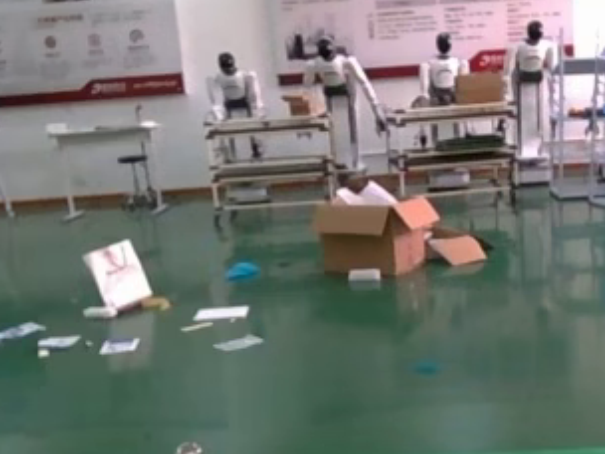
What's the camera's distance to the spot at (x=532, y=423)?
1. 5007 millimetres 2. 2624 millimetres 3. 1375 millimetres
2
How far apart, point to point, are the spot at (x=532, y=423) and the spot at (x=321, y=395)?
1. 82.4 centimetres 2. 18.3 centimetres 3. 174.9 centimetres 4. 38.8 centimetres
1
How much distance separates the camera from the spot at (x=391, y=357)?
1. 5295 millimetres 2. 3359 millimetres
2
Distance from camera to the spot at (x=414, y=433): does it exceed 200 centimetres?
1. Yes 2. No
1
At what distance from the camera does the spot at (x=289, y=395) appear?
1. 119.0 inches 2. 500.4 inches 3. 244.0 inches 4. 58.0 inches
1
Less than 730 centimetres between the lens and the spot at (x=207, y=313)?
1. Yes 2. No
1
